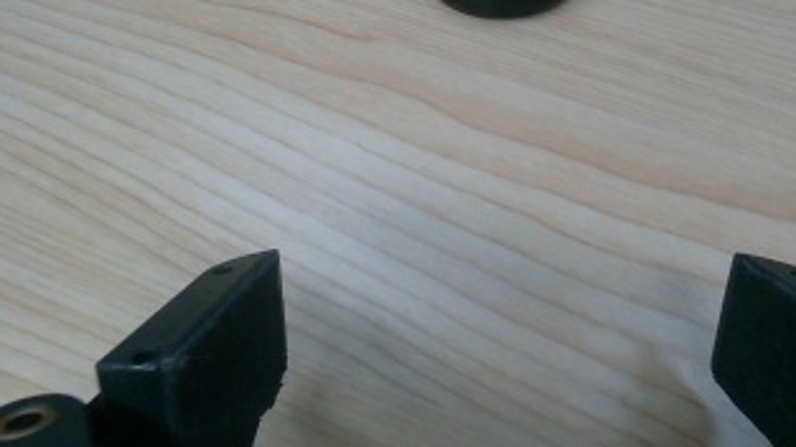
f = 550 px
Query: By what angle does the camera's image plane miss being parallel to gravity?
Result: ~57°
